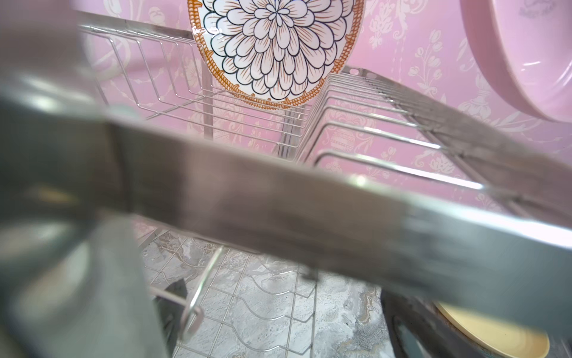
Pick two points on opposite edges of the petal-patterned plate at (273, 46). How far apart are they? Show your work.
Real size: about 22.2 cm
Edge pixels: (201, 53), (349, 53)
Apparent size = 349 - 201 = 148 px
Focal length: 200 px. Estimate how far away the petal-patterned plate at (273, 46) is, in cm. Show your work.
Depth = focal length * real size / apparent size = 200 * 22.2 / 148 = 30.0 cm
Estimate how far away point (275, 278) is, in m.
0.367
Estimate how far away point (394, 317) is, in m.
0.086
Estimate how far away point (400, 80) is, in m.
0.545
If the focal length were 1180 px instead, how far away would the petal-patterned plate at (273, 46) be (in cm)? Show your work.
Depth = focal length * real size / apparent size = 1180 * 22.2 / 148 = 177.0 cm
